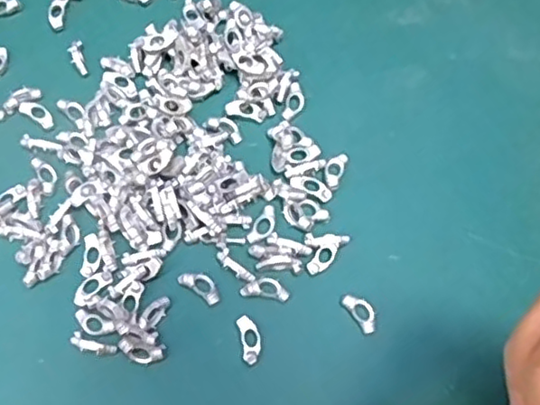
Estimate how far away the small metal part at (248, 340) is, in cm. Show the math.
Endpoints: (245, 315), (254, 365)
Actual size ~ 2.3 cm
Apparent size = sqrt((254 - 245)**2 + (365 - 315)**2) = 51 px
Focal length ~ 650 px
Depth = focal length * actual size / apparent size = 650 * 2.3 / 51 = 29.3 cm
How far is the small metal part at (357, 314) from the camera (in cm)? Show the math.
Endpoints: (345, 295), (374, 332)
Actual size ~ 2.2 cm
Apparent size = sqrt((374 - 345)**2 + (332 - 295)**2) = 47 px
Depth = focal length * actual size / apparent size = 650 * 2.2 / 47 = 30.4 cm
